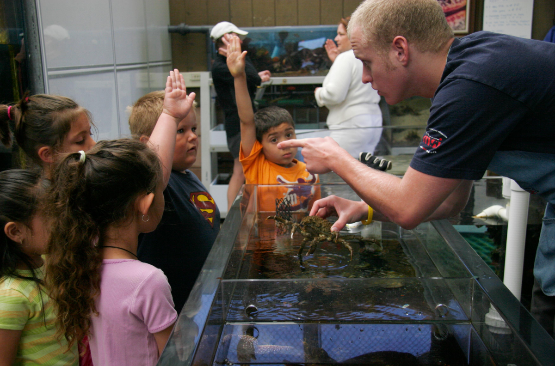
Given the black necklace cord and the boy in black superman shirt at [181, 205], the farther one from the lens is the boy in black superman shirt.
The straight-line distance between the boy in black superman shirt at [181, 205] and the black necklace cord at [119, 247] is 39 cm.
